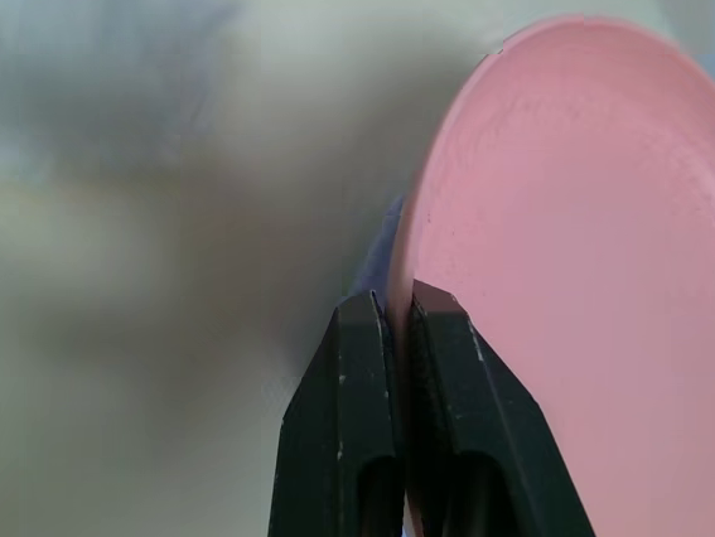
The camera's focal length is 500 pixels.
Comparing the point at x=397, y=299 with the point at x=520, y=236, the nearer to the camera is the point at x=397, y=299.
Comparing the point at x=523, y=348 with the point at x=227, y=136, the nearer to the camera is the point at x=523, y=348.
From where the picture was taken, the point at x=523, y=160 is about 14 cm away.
